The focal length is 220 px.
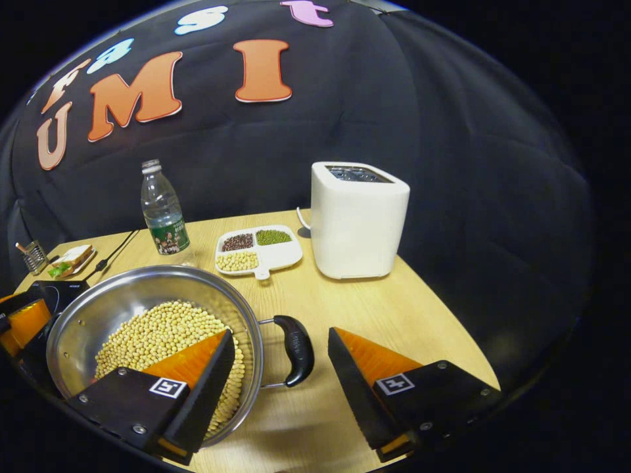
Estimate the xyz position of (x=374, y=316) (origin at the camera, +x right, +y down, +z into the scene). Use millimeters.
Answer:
(80, 113, 244)

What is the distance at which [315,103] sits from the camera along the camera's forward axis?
1.696ft

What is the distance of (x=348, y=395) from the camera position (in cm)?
8.7

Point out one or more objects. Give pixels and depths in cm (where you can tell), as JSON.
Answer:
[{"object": "water bottle", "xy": [162, 211]}, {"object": "small divided dish", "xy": [257, 248], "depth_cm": 36.4}, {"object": "white toaster", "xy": [359, 220], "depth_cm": 25.7}]

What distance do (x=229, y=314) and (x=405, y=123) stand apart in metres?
0.795

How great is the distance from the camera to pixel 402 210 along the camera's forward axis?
0.257m

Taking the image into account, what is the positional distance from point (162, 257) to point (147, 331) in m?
0.148

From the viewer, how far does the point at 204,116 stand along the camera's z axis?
0.440 metres

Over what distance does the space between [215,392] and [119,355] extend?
0.185m

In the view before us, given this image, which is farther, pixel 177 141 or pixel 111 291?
pixel 177 141

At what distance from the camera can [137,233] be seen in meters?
0.451

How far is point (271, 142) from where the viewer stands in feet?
1.792

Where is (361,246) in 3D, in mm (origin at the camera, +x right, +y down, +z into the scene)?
(62, 14, 275)

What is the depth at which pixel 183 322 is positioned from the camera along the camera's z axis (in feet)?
0.639

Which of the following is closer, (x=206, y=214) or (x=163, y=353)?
(x=163, y=353)

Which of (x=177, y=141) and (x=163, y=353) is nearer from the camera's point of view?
(x=163, y=353)

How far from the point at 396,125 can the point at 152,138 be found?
77.6 centimetres

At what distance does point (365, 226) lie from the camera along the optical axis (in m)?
0.261
